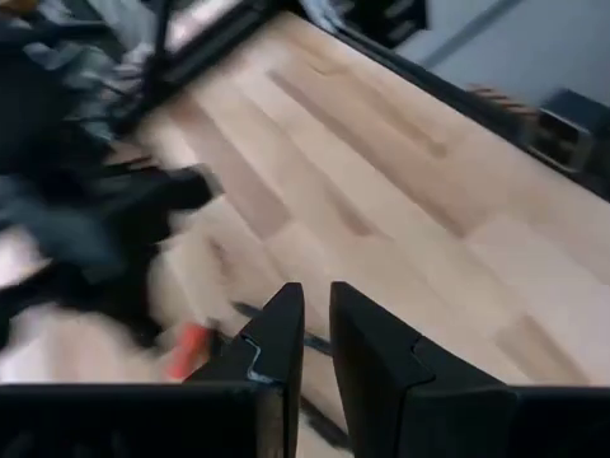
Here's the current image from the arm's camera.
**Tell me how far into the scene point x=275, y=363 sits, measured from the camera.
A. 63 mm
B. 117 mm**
A.

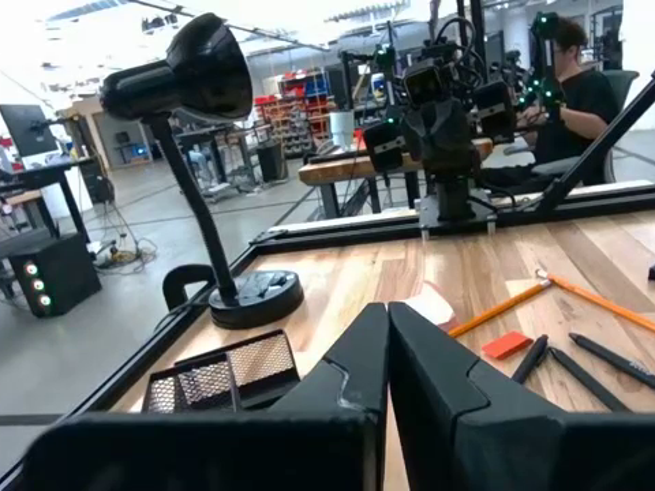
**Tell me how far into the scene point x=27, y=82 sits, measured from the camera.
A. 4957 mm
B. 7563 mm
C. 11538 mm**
A.

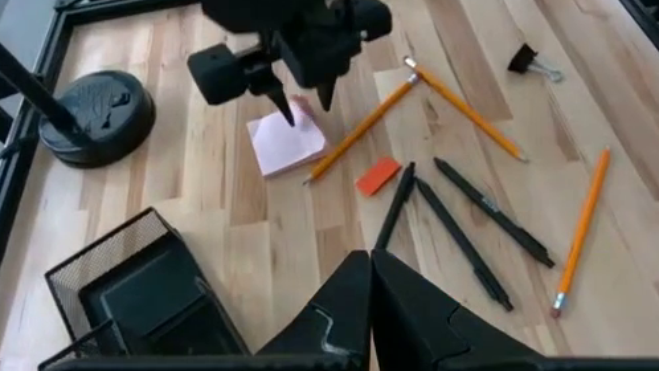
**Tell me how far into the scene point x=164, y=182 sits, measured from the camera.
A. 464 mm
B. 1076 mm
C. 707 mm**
A.

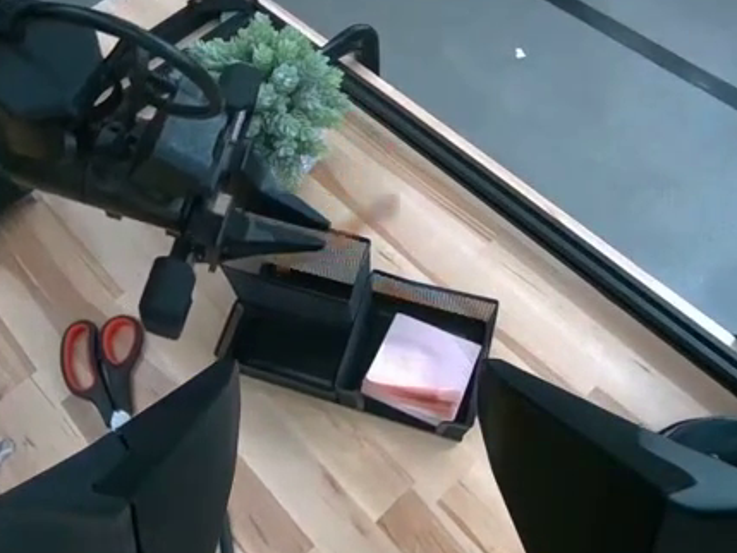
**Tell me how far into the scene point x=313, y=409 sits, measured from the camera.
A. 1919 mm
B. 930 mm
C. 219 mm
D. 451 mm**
D.

